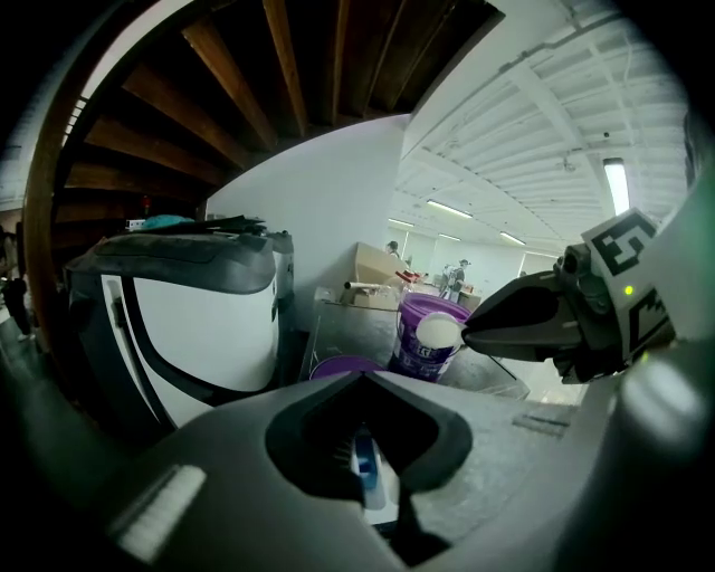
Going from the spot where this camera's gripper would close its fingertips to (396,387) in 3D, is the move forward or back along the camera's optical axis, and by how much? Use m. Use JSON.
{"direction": "back", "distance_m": 0.027}

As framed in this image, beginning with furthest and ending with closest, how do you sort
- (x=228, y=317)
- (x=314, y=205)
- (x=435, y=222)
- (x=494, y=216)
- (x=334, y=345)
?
1. (x=435, y=222)
2. (x=494, y=216)
3. (x=314, y=205)
4. (x=334, y=345)
5. (x=228, y=317)

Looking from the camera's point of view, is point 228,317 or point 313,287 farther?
point 313,287

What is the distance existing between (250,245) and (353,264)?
1144 millimetres

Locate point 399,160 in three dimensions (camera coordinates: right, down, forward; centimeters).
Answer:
(38.7, -121.7, 137.5)

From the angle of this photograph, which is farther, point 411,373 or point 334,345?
point 334,345

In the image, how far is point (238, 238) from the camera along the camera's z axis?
0.386 m

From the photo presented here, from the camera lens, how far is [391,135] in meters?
1.266

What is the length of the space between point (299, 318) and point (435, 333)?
5.479ft

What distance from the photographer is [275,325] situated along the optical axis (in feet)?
1.774

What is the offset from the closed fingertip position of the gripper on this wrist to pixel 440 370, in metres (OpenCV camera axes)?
(0.168, 0.126, 0.213)

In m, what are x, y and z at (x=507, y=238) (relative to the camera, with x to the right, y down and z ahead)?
(4.534, -1.491, 4.082)

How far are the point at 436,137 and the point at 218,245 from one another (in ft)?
7.994

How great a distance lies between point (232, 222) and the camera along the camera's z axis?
14.58 inches

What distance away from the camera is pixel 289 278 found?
1171 millimetres

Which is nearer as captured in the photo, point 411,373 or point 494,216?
point 411,373

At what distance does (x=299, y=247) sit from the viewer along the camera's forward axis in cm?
145.9

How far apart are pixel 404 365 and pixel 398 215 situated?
4823 millimetres

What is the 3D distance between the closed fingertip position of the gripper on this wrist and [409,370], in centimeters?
27.8

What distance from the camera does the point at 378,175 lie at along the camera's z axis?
1.385 m

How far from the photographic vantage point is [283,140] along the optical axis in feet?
3.552

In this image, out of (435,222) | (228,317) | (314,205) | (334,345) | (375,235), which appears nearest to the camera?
(228,317)

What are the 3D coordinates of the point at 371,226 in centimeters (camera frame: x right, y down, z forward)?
(11.8, -57.4, 153.4)

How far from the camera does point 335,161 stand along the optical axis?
126.3 cm

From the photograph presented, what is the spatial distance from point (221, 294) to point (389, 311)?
0.612m

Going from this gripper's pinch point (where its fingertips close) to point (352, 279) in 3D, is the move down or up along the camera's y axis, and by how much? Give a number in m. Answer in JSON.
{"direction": "up", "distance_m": 0.108}

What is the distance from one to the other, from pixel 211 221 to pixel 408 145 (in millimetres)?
2140
